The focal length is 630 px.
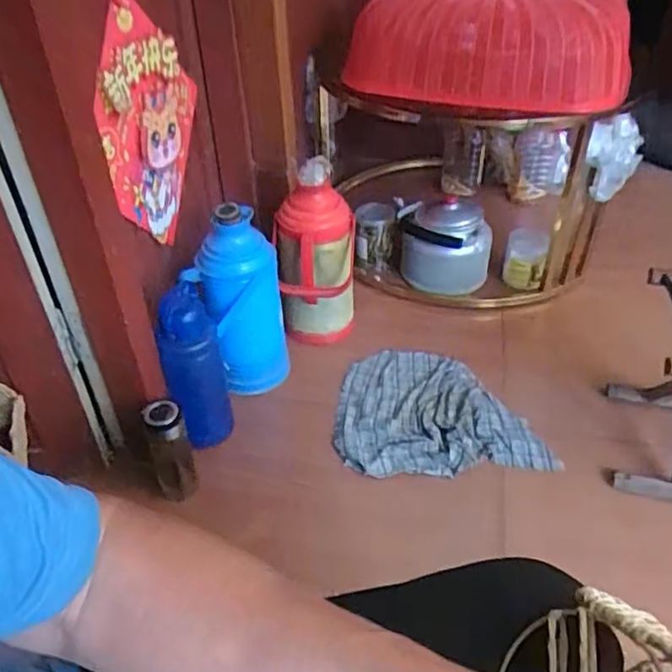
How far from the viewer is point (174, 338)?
3.307ft

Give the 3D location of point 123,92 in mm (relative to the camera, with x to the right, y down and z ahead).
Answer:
(-306, -351, 900)

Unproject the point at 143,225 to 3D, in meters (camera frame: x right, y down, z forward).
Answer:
(-0.321, -0.183, 1.039)

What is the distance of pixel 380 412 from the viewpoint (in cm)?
120.3

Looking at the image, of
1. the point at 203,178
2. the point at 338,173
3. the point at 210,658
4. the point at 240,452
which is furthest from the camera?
the point at 338,173

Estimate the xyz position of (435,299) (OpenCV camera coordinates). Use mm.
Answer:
(230, -85, 1447)

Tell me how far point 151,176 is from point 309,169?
290 millimetres

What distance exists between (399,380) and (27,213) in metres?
0.741

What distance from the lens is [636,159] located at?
4.113 ft

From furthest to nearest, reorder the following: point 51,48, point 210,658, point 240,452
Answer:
1. point 240,452
2. point 51,48
3. point 210,658

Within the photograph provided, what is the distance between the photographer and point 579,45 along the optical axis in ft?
4.381

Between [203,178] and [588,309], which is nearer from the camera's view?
[203,178]

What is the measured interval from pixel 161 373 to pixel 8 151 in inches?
15.61

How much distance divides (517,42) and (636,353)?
2.632 feet

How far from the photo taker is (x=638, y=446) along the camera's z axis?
1111 millimetres

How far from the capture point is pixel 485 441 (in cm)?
113.5

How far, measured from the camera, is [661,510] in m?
1.034

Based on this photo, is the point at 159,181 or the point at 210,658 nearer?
the point at 210,658

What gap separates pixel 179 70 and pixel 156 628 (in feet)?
3.087

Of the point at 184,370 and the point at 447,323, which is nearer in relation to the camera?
the point at 184,370

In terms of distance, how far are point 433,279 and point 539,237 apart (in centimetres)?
29.3

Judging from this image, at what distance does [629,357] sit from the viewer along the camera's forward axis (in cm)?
157.7

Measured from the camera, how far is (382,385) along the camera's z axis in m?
1.251
